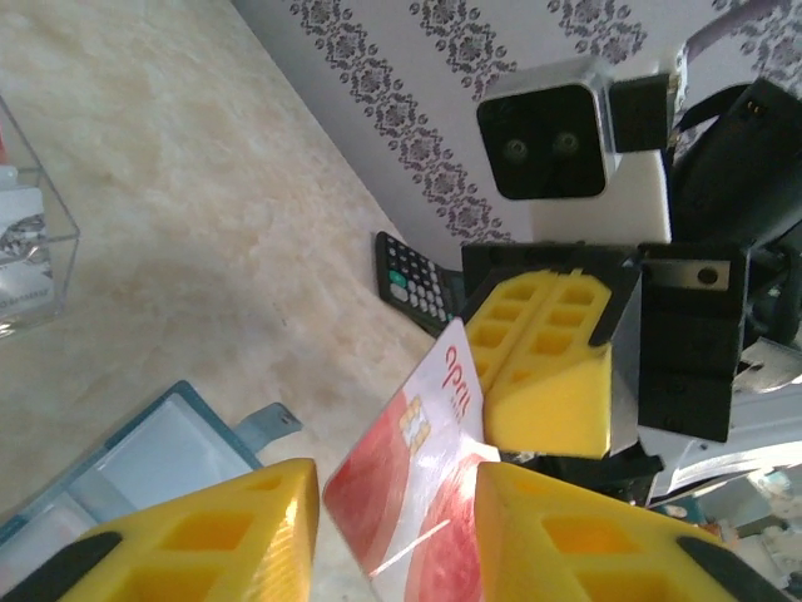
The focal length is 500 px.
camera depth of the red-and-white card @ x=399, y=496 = 10 cm.
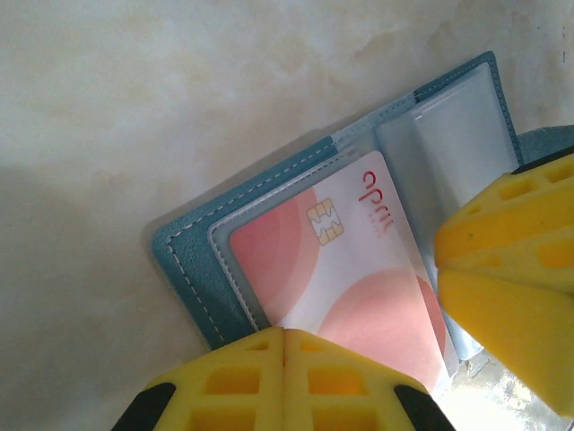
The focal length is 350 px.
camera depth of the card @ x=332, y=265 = 10 cm.
